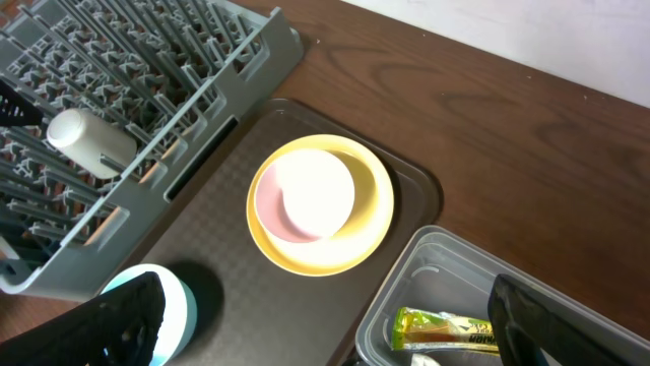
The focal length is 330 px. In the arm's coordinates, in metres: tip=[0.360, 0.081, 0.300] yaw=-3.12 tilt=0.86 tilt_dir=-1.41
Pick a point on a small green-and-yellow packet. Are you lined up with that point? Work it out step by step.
Small green-and-yellow packet: at (442, 327)
Going straight down, the gripper lands at: (361, 320)
Offset right in the picture ≈ 0.080 m
Offset up in the picture ≈ -0.006 m
Picture right, in the arm's axes = (cos(yaw), sin(yaw)) = (cos(-3.12), sin(-3.12)) = (-1.000, -0.022)
Picture up, in the arm's axes = (-sin(yaw), cos(yaw)) = (0.022, -1.000)
Move = offset right × picture right + offset up × picture up = 0.080 × (-1.000, -0.022) + (-0.006) × (0.022, -1.000) = (-0.080, 0.004) m
Goal = tip + move = (0.360, 0.081) + (-0.080, 0.004) = (0.280, 0.085) m
Length of the move = √((-0.080)² + 0.004²) = 0.080 m
Lined up (within 0.02 m)? 0.080 ≥ 0.02, so no
